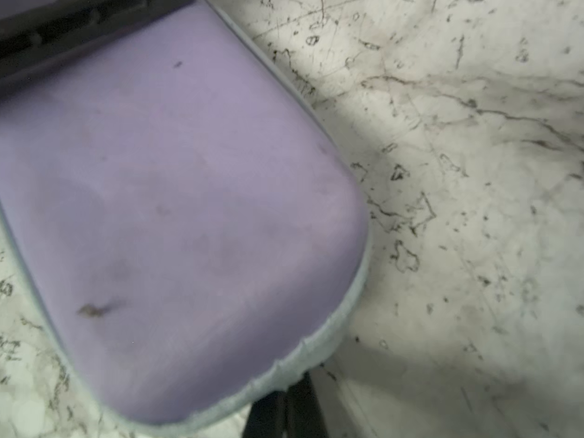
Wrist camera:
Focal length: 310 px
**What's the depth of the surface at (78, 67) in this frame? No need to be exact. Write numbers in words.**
Nine centimetres

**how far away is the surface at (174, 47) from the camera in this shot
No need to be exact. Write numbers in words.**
Nine centimetres

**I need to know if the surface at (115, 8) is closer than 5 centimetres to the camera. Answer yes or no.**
No

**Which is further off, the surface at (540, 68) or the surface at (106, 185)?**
The surface at (540, 68)

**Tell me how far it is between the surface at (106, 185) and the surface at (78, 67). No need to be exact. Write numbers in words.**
Four centimetres

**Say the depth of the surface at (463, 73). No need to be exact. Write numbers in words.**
Eleven centimetres

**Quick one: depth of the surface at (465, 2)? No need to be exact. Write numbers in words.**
Eleven centimetres

